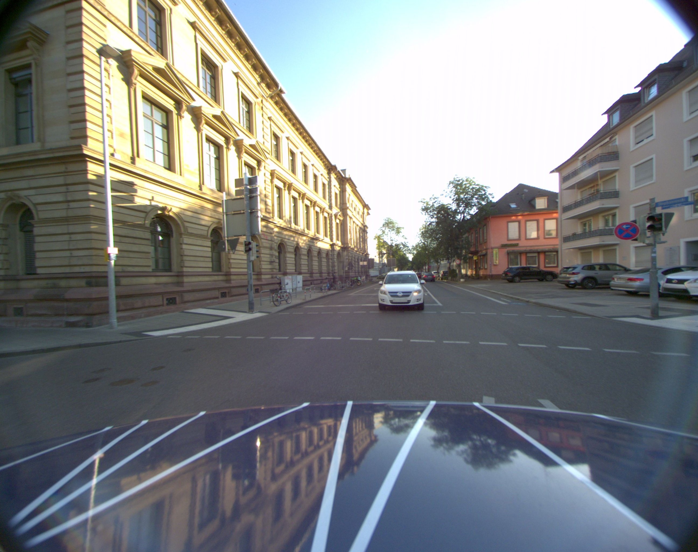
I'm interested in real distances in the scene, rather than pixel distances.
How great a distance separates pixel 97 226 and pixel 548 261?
130 feet

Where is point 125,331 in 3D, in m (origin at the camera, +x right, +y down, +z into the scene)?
(-7.43, 1.72, 8.10)

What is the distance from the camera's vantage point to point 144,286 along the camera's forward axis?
9.67 metres

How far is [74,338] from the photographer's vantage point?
7.26m

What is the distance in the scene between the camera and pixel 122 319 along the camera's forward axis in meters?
8.77

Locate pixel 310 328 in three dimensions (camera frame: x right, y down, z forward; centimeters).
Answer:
(-128, 162, 796)

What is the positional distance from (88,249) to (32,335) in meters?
3.12

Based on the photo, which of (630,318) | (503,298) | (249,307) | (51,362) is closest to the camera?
(51,362)

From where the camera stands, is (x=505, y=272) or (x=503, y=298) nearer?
(x=503, y=298)

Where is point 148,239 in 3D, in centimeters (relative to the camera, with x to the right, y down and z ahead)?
(-817, -159, 992)

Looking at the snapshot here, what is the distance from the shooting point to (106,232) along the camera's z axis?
7.70 meters

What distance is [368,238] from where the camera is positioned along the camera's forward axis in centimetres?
5653

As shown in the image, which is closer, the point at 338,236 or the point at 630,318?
the point at 630,318

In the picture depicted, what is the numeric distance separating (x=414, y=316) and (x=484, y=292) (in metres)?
12.2

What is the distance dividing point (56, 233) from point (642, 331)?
1808cm

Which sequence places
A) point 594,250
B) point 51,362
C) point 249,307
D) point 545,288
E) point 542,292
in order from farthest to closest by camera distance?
point 594,250
point 545,288
point 542,292
point 249,307
point 51,362

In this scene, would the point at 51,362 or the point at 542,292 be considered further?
the point at 542,292

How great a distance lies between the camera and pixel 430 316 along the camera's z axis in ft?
29.4

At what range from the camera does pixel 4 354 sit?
5994mm

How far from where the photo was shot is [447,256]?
134ft

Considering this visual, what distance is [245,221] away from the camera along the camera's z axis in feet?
36.3

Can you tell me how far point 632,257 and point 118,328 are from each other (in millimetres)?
28479

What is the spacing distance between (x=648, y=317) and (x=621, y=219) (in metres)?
14.8
